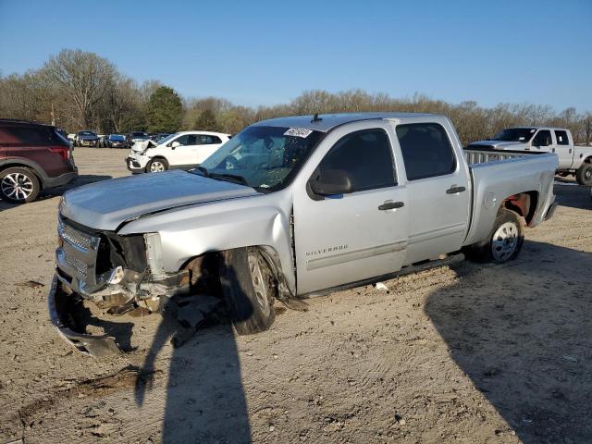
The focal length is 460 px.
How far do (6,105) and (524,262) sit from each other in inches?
2600

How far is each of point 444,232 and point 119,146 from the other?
153 feet

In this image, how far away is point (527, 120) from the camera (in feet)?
108

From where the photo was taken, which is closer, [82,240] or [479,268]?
[82,240]

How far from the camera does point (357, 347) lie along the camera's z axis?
149 inches

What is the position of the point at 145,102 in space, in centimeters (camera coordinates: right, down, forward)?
(-2359, -1880, 7200)

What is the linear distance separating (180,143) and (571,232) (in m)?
13.8

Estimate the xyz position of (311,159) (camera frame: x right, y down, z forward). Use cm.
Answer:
(14, -55, 407)

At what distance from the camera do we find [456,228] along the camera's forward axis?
16.5 ft

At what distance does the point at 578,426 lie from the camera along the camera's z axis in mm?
2795

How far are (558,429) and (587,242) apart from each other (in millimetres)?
5520

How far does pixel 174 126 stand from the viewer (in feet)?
208

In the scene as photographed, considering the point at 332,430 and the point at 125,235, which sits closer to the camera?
the point at 332,430

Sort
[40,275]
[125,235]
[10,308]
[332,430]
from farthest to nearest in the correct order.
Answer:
[40,275]
[10,308]
[125,235]
[332,430]

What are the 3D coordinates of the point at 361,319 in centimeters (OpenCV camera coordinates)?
(62, 92, 434)

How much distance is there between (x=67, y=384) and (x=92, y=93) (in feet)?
226

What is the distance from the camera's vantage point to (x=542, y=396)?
123 inches

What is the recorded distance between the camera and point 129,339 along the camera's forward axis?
3848 millimetres

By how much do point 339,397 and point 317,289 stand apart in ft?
4.06

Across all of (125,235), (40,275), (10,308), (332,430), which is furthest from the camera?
(40,275)

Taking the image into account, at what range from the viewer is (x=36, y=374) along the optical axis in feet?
11.0

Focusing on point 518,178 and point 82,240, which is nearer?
point 82,240

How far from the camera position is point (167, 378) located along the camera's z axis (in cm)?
330
